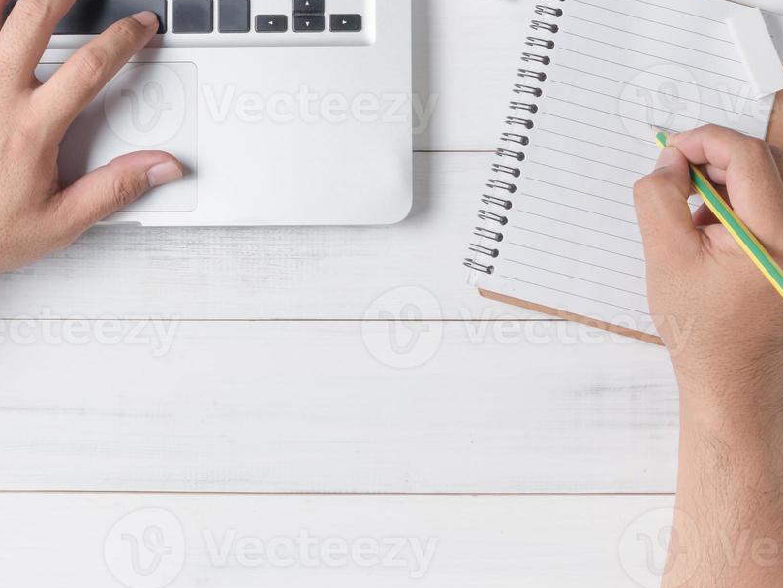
Q1. Is the spiral notebook less than 110 centimeters away from where the picture was taken? (Y/N)
A1. Y

Q2. Estimate the distance that separates the cardboard notebook cover @ column 777, row 133 and the spiral notebook @ column 611, row 124. Report lengths in centimetres. Reply in plain English.
A2. The distance is about 8.9 centimeters.

Q3. distance camera the point at column 622, row 239
Report lengths in centimetres. Reply in plain English.
A3. I'd say 67.5 centimeters.

Q4. The cardboard notebook cover: more than 38 centimeters from the lens or not? (Y/N)
A4. Y

Q5. Tell me if the point at column 508, row 263 is nearer to the camera than 100 centimeters. (Y/N)
A5. Y

Q6. distance from camera to the point at column 35, row 359, in centimetres? Reply in plain English.
A6. 68.1 centimeters from the camera.

